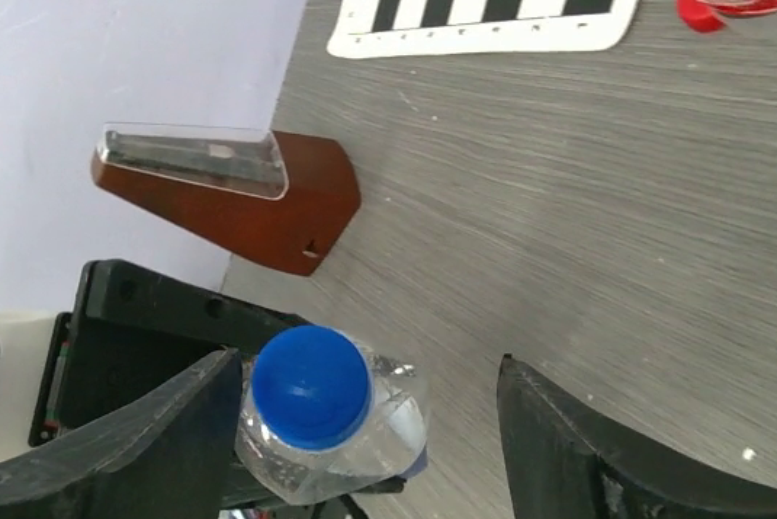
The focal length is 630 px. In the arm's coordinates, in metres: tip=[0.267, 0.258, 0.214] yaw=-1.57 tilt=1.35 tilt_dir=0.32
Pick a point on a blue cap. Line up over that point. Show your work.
Blue cap: pixel (308, 375)
Spot straight below the gripper: (752, 423)
Error right in the image: about -0.013 m
Error up in the image: about -0.001 m
Image right, in the arm's axes = (cos(yaw), sin(yaw)) = (cos(-1.57), sin(-1.57)) = (0.001, -1.000)
Image up, in the arm's axes = (-sin(yaw), cos(yaw)) = (1.000, 0.001)
Move = error right * image right + error up * image up = -0.013 * (0.001, -1.000) + (-0.001) * (1.000, 0.001) = (-0.001, 0.013) m
Goal = tip + move = (0.267, 0.258) + (-0.001, 0.013) = (0.266, 0.271) m
Length of the move = sqrt((-0.001)^2 + 0.013^2) = 0.013 m
Lined up before the move (within 0.02 m)? 0.013 < 0.02, so yes
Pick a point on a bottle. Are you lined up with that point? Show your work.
Bottle: pixel (334, 413)
Spot straight below the gripper: (752, 423)
Error right in the image: about -0.010 m
Error up in the image: about -0.010 m
Image right, in the arm's axes = (cos(yaw), sin(yaw)) = (cos(-1.57), sin(-1.57)) = (0.001, -1.000)
Image up, in the arm's axes = (-sin(yaw), cos(yaw)) = (1.000, 0.001)
Move = error right * image right + error up * image up = -0.010 * (0.001, -1.000) + (-0.010) * (1.000, 0.001) = (-0.010, 0.010) m
Goal = tip + move = (0.267, 0.258) + (-0.010, 0.010) = (0.257, 0.268) m
Length of the move = sqrt((-0.010)^2 + 0.010^2) = 0.014 m
Lined up (within 0.02 m)? 0.014 < 0.02, so yes
